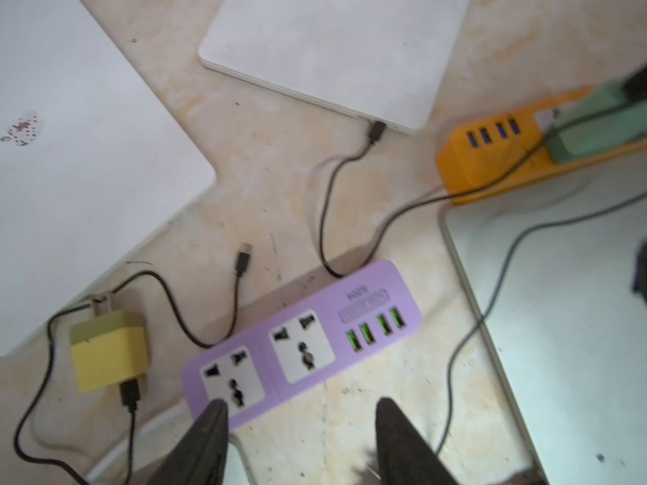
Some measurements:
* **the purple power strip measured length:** 0.16 metres
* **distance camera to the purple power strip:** 0.19 metres
